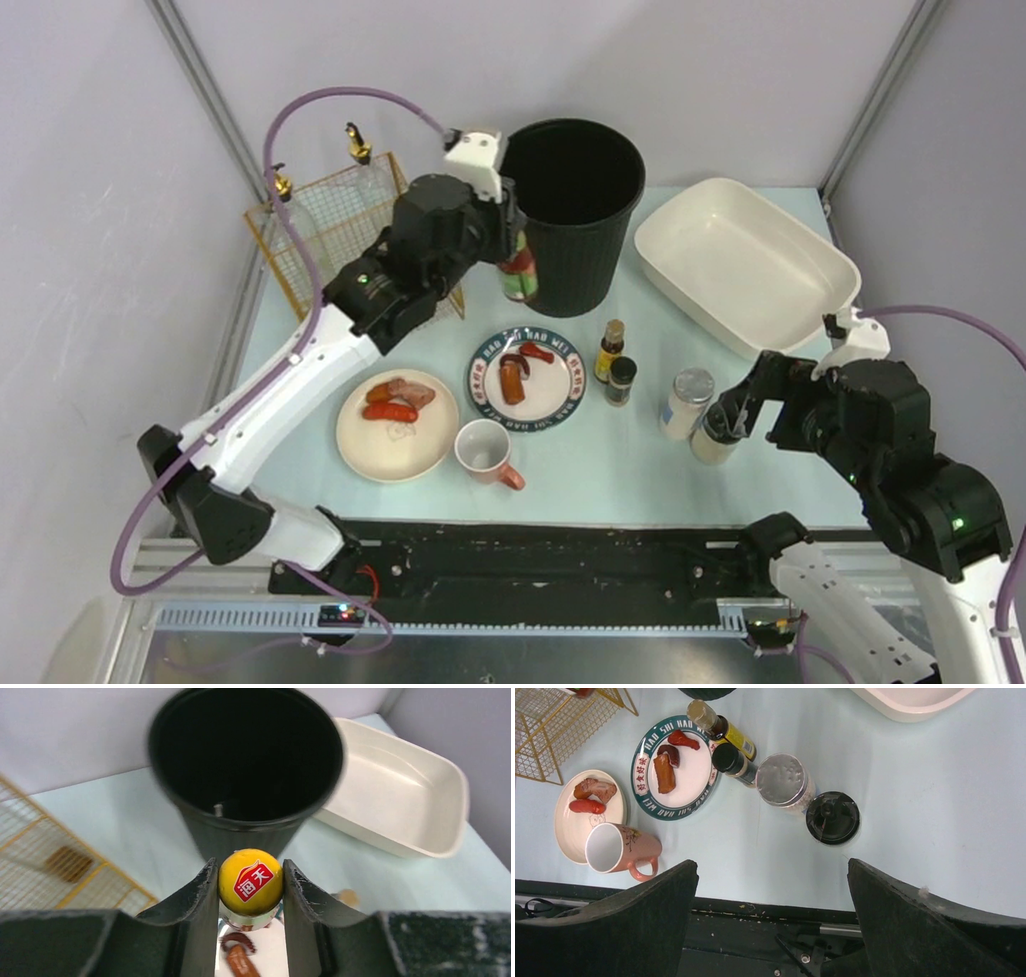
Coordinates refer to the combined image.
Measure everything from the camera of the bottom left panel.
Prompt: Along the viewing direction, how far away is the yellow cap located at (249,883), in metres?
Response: 0.123

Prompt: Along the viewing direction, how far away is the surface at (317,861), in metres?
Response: 0.542

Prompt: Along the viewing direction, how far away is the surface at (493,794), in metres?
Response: 0.605

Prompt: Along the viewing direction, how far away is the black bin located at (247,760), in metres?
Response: 0.462

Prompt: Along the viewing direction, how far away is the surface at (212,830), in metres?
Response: 0.291

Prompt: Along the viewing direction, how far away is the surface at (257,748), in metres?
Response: 0.439

